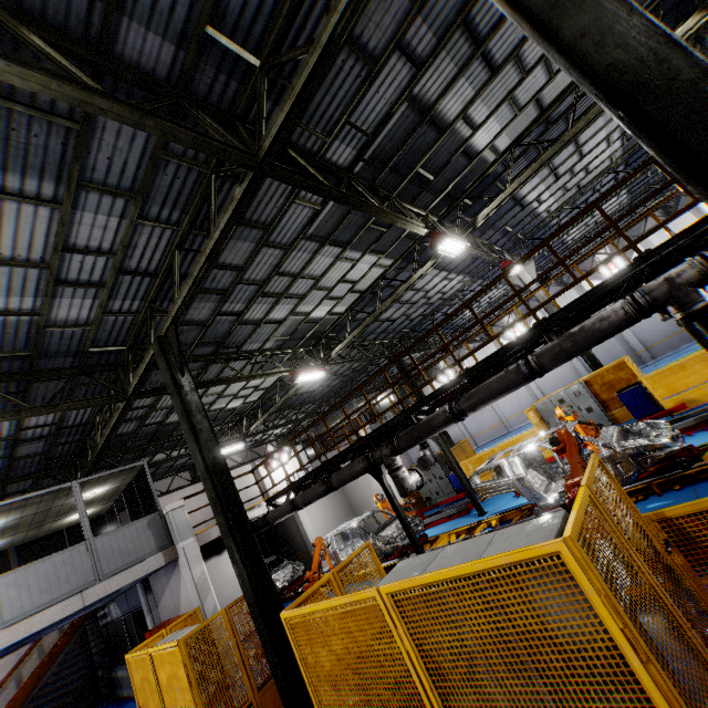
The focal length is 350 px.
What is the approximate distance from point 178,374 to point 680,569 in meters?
8.44

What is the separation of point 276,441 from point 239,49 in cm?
2835

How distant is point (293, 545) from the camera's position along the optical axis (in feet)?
63.6

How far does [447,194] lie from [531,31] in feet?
26.8

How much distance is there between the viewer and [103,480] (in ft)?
38.6

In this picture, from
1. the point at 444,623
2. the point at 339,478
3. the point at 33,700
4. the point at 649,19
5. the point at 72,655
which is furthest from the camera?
the point at 72,655

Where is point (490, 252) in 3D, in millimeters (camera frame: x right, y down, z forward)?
(5445, -4034, 14109)

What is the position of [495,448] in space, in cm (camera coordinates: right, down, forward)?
(626, 420, 1572)

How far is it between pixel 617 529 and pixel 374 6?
7539mm

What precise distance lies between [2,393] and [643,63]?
1186 cm

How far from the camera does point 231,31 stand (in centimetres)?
484

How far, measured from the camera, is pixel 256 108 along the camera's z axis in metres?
5.89

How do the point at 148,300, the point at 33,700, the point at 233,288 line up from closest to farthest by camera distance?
the point at 148,300 < the point at 233,288 < the point at 33,700

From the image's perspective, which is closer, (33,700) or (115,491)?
(115,491)

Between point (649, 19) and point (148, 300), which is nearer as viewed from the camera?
point (649, 19)

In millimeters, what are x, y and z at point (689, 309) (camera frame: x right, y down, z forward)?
(5302, -707, 5590)

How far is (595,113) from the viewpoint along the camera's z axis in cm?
888

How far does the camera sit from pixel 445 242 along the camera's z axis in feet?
33.6

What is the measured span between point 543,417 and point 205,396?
14.7 meters

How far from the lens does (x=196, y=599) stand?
10844 mm

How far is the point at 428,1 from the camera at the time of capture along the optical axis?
5746 mm

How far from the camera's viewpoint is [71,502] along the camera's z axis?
12.1 metres

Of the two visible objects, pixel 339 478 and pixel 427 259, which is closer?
pixel 339 478
